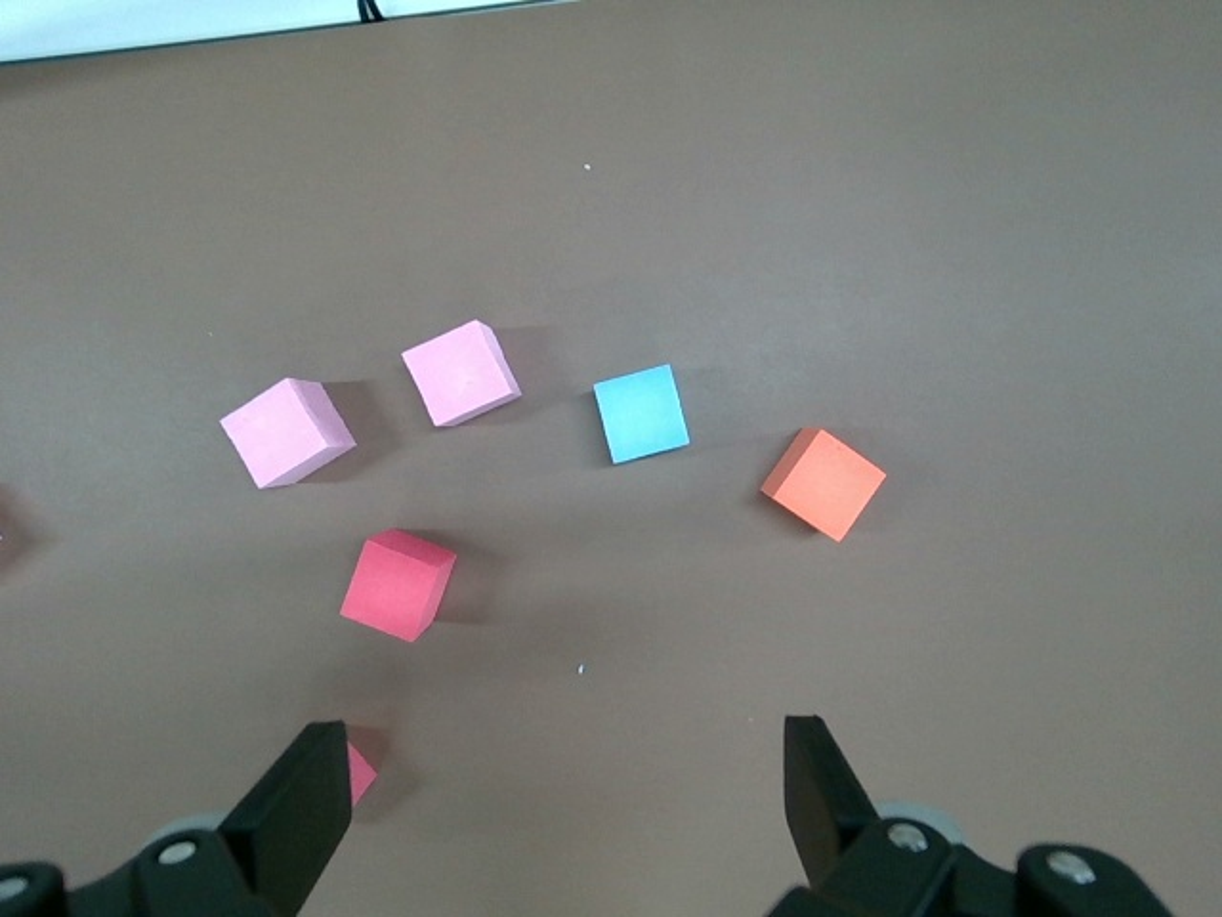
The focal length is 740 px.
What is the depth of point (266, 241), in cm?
60.0
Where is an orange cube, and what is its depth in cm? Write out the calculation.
Location: (821, 478)
Edge pixels: (785, 455), (861, 508)
Span in the image = sqrt((861 - 785)**2 + (508 - 455)**2) = 93 px
True span ~ 6.8 cm
Distance = focal length * true span / span in the image = 740 * 6.8 / 93 = 54.1 cm
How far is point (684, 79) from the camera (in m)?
0.580
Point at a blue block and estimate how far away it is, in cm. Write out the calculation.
Location: (638, 402)
Edge pixels: (631, 375), (652, 453)
Span in the image = sqrt((652 - 631)**2 + (453 - 375)**2) = 81 px
True span ~ 5.8 cm
Distance = focal length * true span / span in the image = 740 * 5.8 / 81 = 53.0 cm
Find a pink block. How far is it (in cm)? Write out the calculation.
Location: (461, 371)
Edge pixels: (421, 392), (502, 355)
Span in the image = sqrt((502 - 421)**2 + (392 - 355)**2) = 89 px
True span ~ 6.6 cm
Distance = focal length * true span / span in the image = 740 * 6.6 / 89 = 54.9 cm
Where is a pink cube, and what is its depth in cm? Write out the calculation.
Location: (401, 577)
Edge pixels: (355, 567), (440, 598)
Span in the image = sqrt((440 - 355)**2 + (598 - 567)**2) = 90 px
True span ~ 6.7 cm
Distance = focal length * true span / span in the image = 740 * 6.7 / 90 = 55.1 cm
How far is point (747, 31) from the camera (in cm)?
57.7
